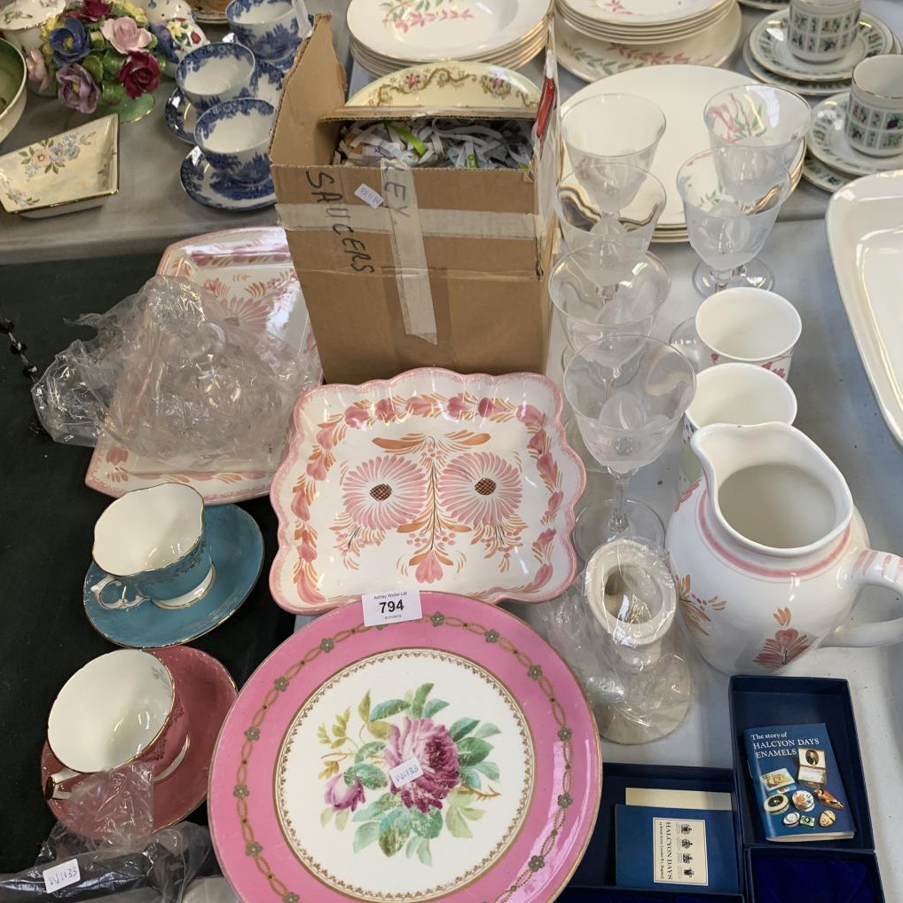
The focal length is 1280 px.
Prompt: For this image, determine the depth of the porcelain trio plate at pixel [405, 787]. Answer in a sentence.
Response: The distance from the camera to the porcelain trio plate at pixel [405, 787] is 774 mm.

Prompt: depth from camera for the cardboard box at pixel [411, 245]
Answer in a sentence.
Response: In camera coordinates, the cardboard box at pixel [411, 245] has a depth of 861 mm.

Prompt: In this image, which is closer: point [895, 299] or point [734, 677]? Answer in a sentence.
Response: Between point [895, 299] and point [734, 677], the one closer to the camera is point [734, 677].

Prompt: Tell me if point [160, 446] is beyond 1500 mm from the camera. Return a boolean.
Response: False

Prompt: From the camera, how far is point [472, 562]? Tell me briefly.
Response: The camera is separated from point [472, 562] by 885 mm.

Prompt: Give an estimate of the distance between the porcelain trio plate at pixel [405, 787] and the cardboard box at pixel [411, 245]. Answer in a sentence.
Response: From the porcelain trio plate at pixel [405, 787] to the cardboard box at pixel [411, 245] it is 354 mm.

